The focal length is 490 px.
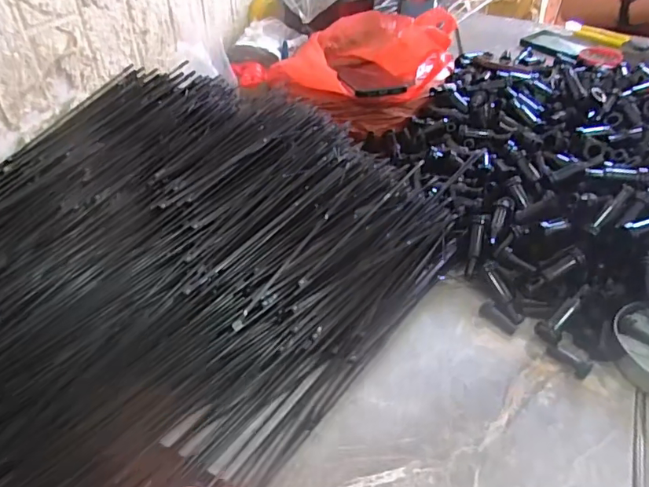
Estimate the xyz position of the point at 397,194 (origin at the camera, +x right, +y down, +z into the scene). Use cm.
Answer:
(8.0, -5.4, 54.0)

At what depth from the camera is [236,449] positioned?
15.19 inches

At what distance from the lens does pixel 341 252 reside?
48.5 centimetres

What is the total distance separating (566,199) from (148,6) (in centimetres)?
59.6

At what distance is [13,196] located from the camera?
1.669 ft

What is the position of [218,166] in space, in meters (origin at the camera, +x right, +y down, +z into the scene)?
(-0.118, -0.085, 0.533)

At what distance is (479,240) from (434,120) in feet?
0.771

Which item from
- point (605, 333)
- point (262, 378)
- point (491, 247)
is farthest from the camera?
point (491, 247)

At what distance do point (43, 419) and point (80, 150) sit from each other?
31.7cm

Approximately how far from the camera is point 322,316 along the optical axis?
457 millimetres

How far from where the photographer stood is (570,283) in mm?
509

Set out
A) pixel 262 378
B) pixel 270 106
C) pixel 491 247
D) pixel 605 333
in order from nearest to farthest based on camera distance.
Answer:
pixel 262 378 < pixel 605 333 < pixel 491 247 < pixel 270 106

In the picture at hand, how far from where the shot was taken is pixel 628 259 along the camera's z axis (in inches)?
20.02

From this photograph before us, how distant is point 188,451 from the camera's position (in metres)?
0.383

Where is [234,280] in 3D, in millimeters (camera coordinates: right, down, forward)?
(-85, 35, 453)

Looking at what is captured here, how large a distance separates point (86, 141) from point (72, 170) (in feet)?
0.164

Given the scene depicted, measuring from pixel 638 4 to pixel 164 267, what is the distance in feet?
4.042

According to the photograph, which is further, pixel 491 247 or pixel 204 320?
pixel 491 247

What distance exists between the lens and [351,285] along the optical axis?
0.478 metres

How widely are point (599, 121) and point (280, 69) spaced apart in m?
0.469

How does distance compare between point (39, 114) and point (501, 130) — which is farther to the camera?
point (501, 130)

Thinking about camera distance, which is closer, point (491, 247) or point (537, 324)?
point (537, 324)

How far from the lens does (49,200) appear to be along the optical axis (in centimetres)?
50.8
